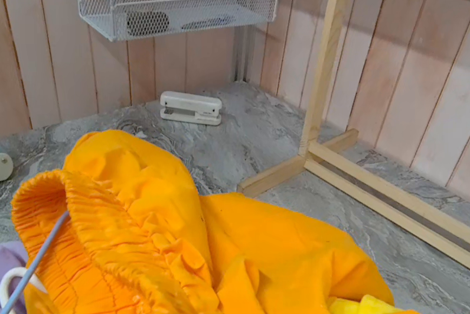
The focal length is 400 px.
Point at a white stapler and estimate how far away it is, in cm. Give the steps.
Pixel: (183, 106)
Edge pixels: (160, 104), (219, 112)
Span in the image = √((219 − 160)² + (112 − 104)²) = 60 px
Physical span ≈ 10.2 cm
Distance = focal length × physical span ÷ span in the image = 400 × 10.2 ÷ 60 = 68.0 cm
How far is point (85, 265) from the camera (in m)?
0.242
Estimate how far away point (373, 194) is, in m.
0.543
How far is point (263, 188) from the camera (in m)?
0.543
